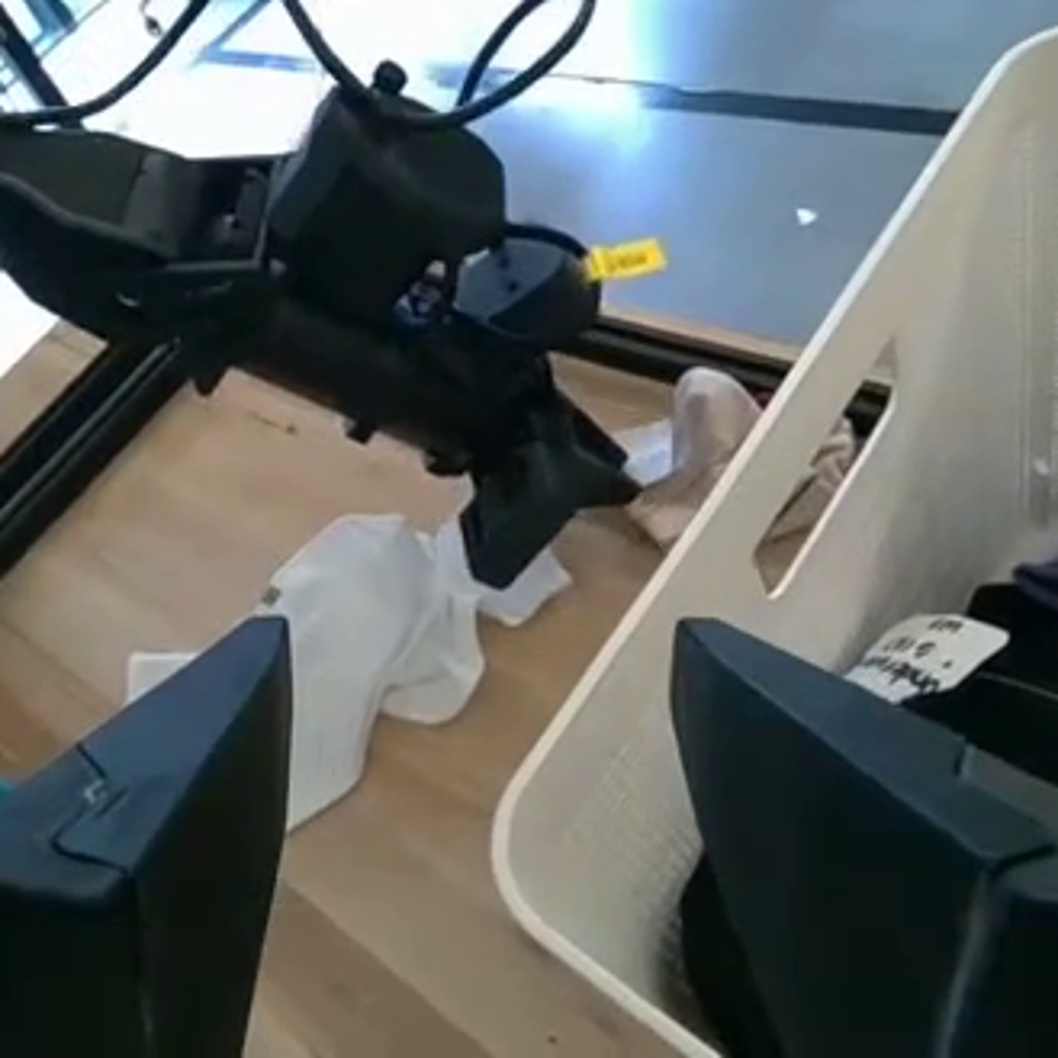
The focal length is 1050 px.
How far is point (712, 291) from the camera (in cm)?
181.6
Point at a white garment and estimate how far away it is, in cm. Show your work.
Pixel: (374, 593)
Opposite edges: (289, 562), (446, 719)
Span in pixels = sqrt((446 - 289)^2 + (719 - 562)^2) = 222 px
Actual span ≈ 10.6 cm
Depth = focal length * actual span / span in pixels = 1050 * 10.6 / 222 = 50.1 cm
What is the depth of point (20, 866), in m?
0.057
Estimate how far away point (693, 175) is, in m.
2.037
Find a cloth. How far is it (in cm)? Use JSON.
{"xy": [683, 448], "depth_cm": 50.0}
